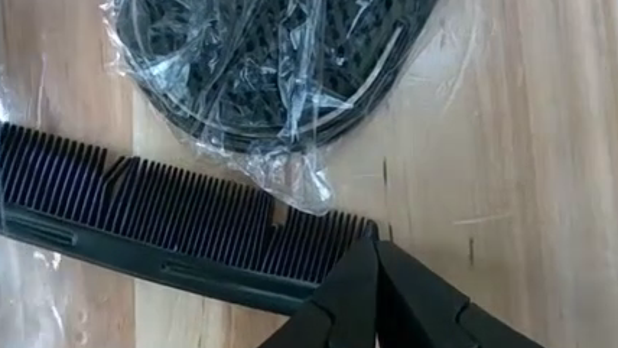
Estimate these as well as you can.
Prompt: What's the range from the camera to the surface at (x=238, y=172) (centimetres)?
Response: 10.9 cm

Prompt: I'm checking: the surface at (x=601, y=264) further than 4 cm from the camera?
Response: Yes

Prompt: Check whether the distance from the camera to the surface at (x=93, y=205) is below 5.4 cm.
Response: No

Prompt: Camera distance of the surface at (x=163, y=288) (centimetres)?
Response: 11.3 cm

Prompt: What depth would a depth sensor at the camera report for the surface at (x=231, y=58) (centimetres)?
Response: 10.6 cm

